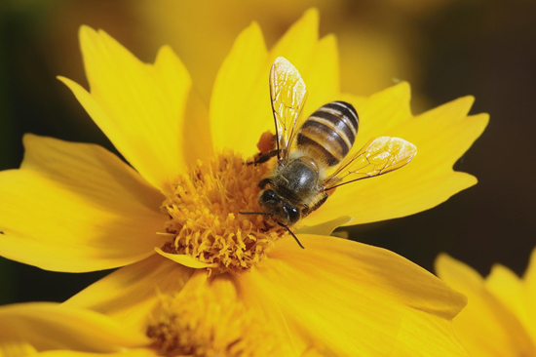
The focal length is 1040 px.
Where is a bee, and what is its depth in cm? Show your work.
Location: (317, 150)
Edge pixels: (287, 60), (301, 246)
Apparent size = √((301 − 287)² + (246 − 60)²) = 187 px
Actual size ≈ 1.6 cm
Distance = focal length × actual size / apparent size = 1040 × 1.6 / 187 = 8.9 cm
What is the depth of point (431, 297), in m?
0.077
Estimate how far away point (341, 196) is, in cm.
9.0
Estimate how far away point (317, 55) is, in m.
0.101
